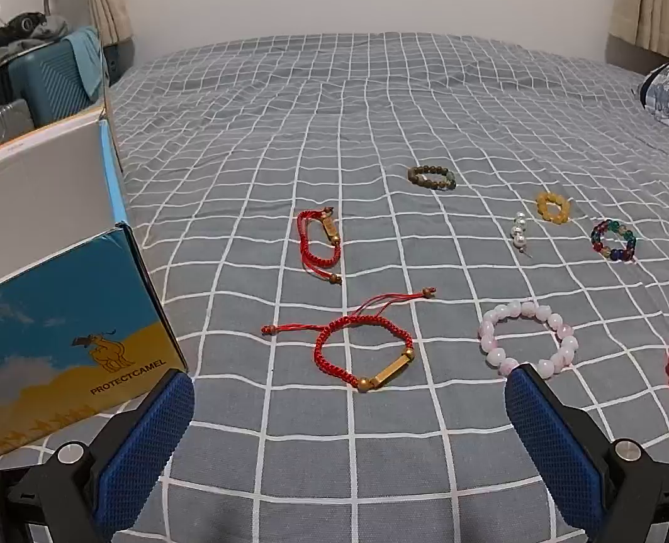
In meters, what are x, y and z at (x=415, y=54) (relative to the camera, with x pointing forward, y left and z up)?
(0.931, -0.219, 0.597)

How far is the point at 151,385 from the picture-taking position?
222 millimetres

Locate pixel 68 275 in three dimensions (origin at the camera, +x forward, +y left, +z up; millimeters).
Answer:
(152, 126, -2)

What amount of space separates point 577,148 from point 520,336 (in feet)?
1.563

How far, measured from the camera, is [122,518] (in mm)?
61

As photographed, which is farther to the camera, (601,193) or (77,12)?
(77,12)

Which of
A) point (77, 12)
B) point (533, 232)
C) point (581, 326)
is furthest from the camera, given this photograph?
point (77, 12)

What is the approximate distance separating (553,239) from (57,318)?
0.391m

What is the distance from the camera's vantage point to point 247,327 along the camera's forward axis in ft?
0.851

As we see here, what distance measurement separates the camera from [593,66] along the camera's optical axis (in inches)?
36.97

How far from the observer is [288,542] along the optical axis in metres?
0.151

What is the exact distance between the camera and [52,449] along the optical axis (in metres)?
0.178

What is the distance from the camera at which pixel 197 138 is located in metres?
0.590

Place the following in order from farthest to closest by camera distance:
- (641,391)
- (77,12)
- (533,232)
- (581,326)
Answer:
(77,12), (533,232), (581,326), (641,391)

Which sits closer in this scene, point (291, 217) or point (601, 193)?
point (291, 217)

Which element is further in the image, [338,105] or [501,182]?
[338,105]

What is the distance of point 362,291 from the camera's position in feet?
0.952

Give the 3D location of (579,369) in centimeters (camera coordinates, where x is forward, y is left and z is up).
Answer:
(21.1, -15.9, -6.5)

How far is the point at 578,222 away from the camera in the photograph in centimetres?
34.9

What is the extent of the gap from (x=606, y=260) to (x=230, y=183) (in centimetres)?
40.7

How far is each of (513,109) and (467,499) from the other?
2.540ft

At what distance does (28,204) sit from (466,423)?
16.66 inches

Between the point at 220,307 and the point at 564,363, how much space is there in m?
0.240
